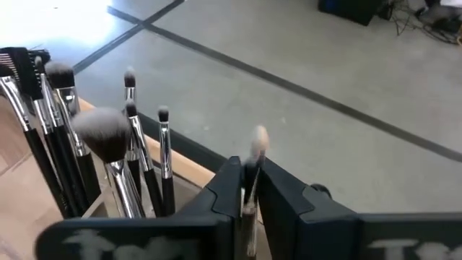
Moving from the dark handle at (36, 144) to the makeup brush at (131, 107), does the horizontal pixel coordinate increase?
Yes
If you cut the picture in two and binned the half with the dark handle at (36, 144), which half, right or left, did you bin?
Left
Would taping a card over the right half of the image leave the makeup brush at (131, 107) mostly uncovered?
Yes
